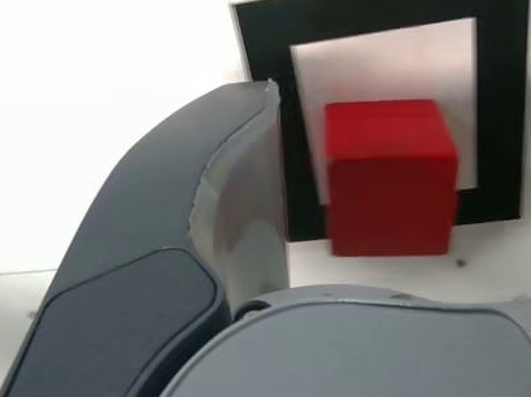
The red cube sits 6.1 in from the camera.
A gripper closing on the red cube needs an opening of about 1.5 in.
